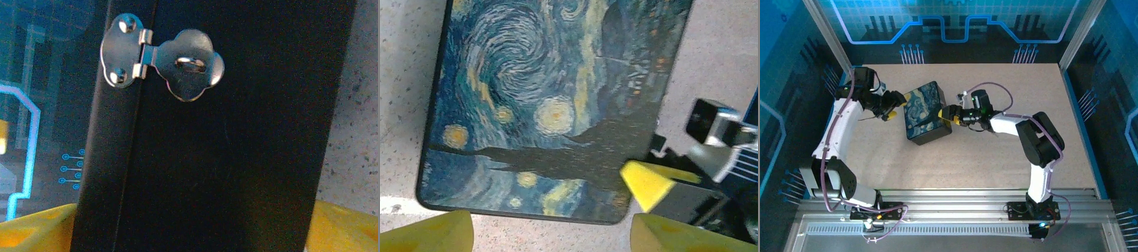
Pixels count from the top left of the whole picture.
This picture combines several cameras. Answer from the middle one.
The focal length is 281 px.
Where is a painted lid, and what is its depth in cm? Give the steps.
Position in the image: (547, 74)
Edges: (438, 58), (663, 96)
Apparent size = √((663 − 438)² + (96 − 58)²) = 228 px
True size ≈ 17.8 cm
Distance from the camera = focal length × true size / apparent size = 281 × 17.8 / 228 = 21.9 cm
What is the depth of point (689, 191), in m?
0.222
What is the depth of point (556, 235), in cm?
42.6
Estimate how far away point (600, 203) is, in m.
0.245
